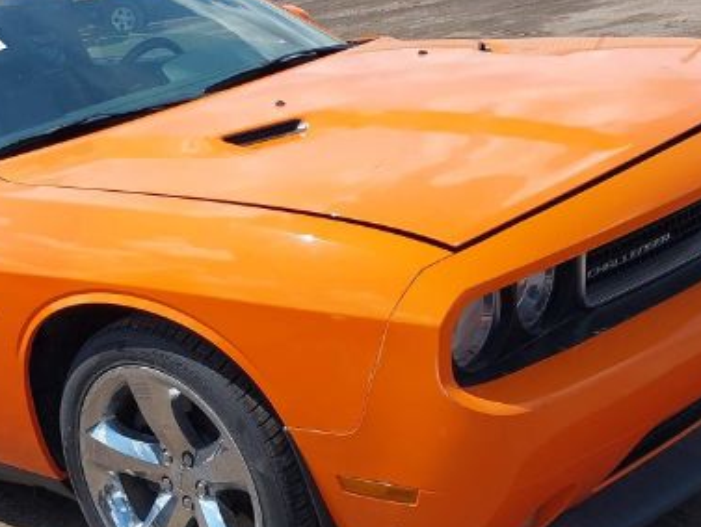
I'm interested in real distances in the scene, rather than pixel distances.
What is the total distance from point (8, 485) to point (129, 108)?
1339 millimetres

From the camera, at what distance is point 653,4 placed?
13.8 m

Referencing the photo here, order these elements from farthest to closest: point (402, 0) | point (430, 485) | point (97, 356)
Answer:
1. point (402, 0)
2. point (97, 356)
3. point (430, 485)

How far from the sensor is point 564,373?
2618 mm

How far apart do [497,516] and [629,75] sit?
4.08ft

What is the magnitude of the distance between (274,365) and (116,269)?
452 mm

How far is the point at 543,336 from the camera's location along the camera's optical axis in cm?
268

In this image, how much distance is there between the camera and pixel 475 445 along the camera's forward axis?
8.29ft

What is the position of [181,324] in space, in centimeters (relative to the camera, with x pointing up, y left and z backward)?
(-13, 35, -286)

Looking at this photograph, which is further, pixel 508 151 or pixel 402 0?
pixel 402 0

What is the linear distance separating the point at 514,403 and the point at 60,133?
1555mm

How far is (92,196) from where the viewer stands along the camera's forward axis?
10.1 ft

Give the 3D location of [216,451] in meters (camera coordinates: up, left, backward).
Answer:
(-0.40, 0.29, -2.96)

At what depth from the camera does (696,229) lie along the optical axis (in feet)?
9.90

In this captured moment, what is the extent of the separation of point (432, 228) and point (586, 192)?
325 mm

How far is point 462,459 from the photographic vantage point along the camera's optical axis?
2.54m

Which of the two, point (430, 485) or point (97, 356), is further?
point (97, 356)

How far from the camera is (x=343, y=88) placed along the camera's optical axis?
358 cm

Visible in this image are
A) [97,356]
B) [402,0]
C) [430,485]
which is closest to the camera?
[430,485]

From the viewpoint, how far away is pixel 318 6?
2620cm

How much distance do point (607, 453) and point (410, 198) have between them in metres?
0.62

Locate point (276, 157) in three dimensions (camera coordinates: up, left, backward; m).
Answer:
(0.23, 0.16, -3.05)

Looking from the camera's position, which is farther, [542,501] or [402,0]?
[402,0]
